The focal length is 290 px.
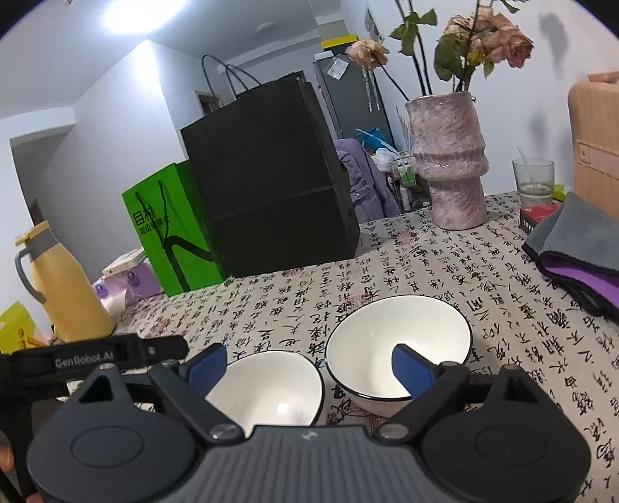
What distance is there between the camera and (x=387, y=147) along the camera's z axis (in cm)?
206.0

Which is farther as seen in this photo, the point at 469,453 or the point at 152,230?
the point at 152,230

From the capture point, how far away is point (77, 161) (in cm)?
248.8

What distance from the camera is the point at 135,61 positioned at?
6.408 ft

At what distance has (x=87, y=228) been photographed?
2.905 m

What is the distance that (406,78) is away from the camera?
57.53 inches

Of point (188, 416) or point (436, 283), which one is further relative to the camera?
point (436, 283)

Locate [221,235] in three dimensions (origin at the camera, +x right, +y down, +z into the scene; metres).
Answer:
(-0.174, -0.085, 0.542)

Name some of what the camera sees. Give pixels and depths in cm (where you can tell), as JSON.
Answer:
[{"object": "yellow jug", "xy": [58, 291]}, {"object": "glass", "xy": [534, 177]}, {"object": "larger bowl", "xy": [394, 341]}, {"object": "smaller bowl", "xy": [271, 387], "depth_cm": 24.2}]

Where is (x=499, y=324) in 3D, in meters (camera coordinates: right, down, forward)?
(0.199, 0.047, 0.252)

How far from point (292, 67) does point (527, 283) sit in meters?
4.936

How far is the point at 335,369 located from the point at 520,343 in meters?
0.184

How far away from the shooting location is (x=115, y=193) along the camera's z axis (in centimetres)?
267.7

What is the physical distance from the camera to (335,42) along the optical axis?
2.313 metres

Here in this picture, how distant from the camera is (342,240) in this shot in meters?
0.485

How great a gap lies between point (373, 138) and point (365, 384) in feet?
7.966

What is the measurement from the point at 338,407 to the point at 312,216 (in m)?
0.324

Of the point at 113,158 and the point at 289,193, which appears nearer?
the point at 289,193
